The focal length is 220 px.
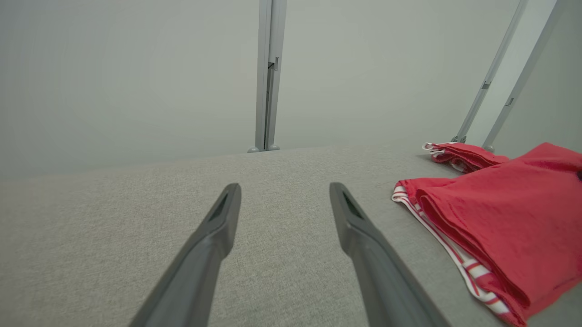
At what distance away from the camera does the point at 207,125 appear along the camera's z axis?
62.2 centimetres

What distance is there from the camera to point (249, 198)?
269 millimetres

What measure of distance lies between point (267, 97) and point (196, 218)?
509 millimetres

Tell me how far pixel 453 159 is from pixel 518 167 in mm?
168

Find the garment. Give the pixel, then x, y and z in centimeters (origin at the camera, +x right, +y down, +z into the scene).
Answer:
[500,227], at (21.1, 5.5, 21.7)

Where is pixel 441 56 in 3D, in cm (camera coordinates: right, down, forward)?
(56.7, -44.1, 82.3)

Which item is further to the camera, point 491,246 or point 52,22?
point 52,22

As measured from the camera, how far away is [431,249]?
0.746 feet

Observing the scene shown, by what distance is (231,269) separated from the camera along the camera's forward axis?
0.607ft

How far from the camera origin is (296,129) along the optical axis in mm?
756

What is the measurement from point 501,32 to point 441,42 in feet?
1.132

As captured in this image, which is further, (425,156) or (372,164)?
(425,156)

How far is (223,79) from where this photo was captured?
1.901 ft

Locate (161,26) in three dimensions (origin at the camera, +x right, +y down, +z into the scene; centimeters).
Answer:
(-28.2, -32.0, 47.2)

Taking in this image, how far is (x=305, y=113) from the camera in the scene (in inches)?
29.09

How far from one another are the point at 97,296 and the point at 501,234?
0.355 metres

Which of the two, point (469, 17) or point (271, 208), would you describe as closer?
point (271, 208)

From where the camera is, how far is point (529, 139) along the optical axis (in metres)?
0.873
